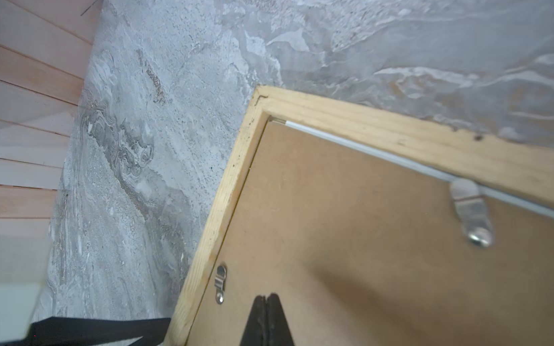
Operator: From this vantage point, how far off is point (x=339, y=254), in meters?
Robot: approximately 0.107 meters
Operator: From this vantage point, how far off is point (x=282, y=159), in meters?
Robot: approximately 0.133 meters
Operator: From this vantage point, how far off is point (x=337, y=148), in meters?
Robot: approximately 0.116 meters
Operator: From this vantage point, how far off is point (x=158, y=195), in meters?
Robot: approximately 0.223 meters
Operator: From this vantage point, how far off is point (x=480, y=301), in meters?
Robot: approximately 0.080 meters
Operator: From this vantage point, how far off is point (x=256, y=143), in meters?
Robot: approximately 0.145 meters
